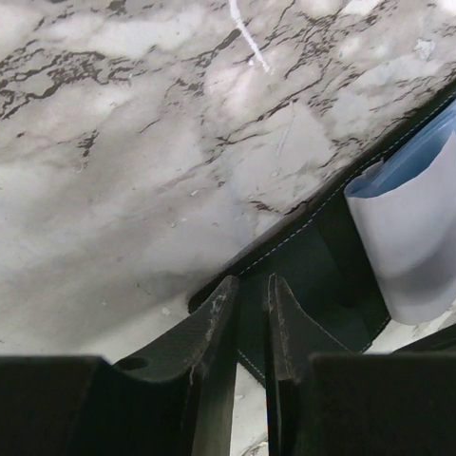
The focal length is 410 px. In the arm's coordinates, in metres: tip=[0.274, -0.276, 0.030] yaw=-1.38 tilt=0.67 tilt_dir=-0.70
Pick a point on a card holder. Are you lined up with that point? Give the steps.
Card holder: at (311, 251)
Where the gripper would land if lowered straight down: (236, 267)
Offset right in the picture ~ 0.032 m
Offset up in the picture ~ -0.001 m
Picture right, in the arm's axes = (cos(yaw), sin(yaw)) = (cos(-1.38), sin(-1.38)) = (0.190, -0.982)
Picture up, in the arm's axes = (-sin(yaw), cos(yaw)) = (0.982, 0.190)
Move = offset right * picture right + offset up * picture up = 0.032 * (0.190, -0.982) + (-0.001) * (0.982, 0.190) = (0.005, -0.032) m
Goal = tip + move = (0.274, -0.276) + (0.005, -0.032) = (0.279, -0.308) m
Length of the move = sqrt(0.005**2 + (-0.032)**2) = 0.032 m
Lined up (within 0.02 m)? 0.032 >= 0.02, so no
